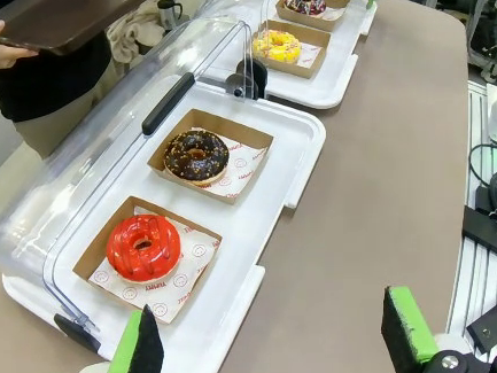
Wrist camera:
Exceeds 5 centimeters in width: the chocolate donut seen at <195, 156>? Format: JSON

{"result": true}

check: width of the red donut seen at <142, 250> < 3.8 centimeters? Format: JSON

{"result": false}

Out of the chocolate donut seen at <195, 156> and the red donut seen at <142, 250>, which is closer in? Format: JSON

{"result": "red donut"}

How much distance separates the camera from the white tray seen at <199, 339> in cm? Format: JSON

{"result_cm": 45.2}

